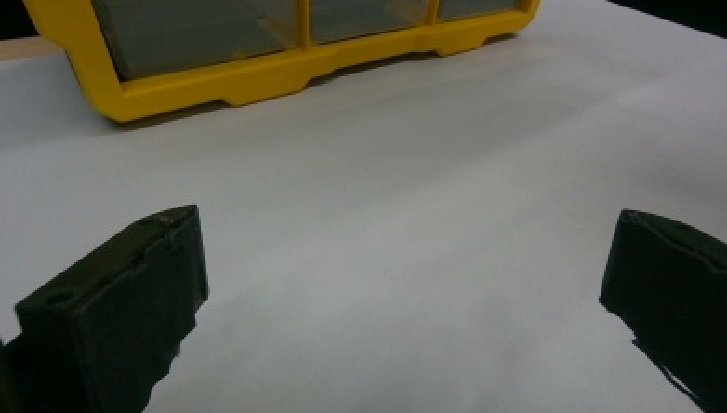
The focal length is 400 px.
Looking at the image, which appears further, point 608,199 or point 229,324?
point 608,199

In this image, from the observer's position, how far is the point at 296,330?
154 millimetres

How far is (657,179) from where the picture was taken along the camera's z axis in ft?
0.819

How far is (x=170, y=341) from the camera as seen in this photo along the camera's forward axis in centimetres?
7.4

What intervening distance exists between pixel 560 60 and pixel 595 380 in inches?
12.56

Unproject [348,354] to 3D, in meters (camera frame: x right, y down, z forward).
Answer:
(-0.006, 0.055, 0.149)

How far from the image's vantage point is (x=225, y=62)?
0.255 m

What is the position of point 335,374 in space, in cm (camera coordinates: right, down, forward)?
(-1.0, 6.0, 14.3)

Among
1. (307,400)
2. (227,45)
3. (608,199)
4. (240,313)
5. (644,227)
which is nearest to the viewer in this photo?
(644,227)

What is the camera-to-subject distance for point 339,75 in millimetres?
312

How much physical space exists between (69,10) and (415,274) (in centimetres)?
20.0

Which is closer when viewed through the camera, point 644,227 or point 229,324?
point 644,227

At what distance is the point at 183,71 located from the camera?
0.793 ft

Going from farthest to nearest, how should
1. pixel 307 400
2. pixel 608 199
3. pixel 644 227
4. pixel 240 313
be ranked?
pixel 608 199
pixel 240 313
pixel 307 400
pixel 644 227

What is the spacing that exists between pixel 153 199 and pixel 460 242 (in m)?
0.152

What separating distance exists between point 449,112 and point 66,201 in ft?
0.766

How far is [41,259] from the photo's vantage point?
167 mm

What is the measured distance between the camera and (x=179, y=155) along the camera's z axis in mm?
224

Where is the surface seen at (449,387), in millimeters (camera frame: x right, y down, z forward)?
(31, 65, 143)

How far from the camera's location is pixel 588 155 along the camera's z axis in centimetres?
26.2

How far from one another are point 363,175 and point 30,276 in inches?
6.12

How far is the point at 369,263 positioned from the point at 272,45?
0.559ft

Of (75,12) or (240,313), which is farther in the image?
(75,12)
